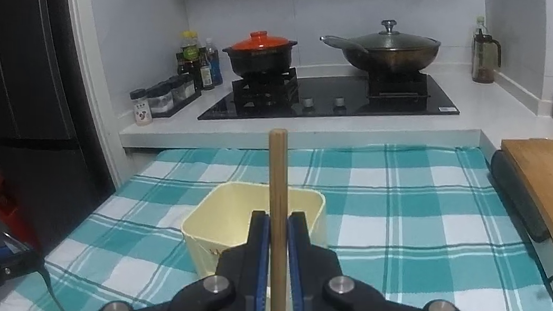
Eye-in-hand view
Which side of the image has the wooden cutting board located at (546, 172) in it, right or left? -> right
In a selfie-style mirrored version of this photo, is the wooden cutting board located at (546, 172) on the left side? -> yes
